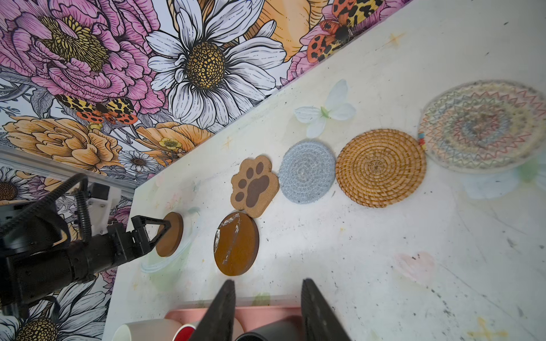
alignment move for the zigzag-patterned round at (482, 129) in centimetres? Roughly is fine.
Answer: right by 24, up by 4
How far is it, along the gripper's heading, from the fingertips to the rattan coaster at (382, 162) in centimetres? Roughly is fine.
Answer: 18
Tell me the sideways distance I'd have to cover to line up with the rattan coaster at (382, 162). I need it in centimetres. Roughly is fine.
Answer: right by 16
Along the gripper's axis, how far is the zigzag-patterned round at (482, 129) ahead of the jaws in centimetres? Roughly is fine.
Answer: 15
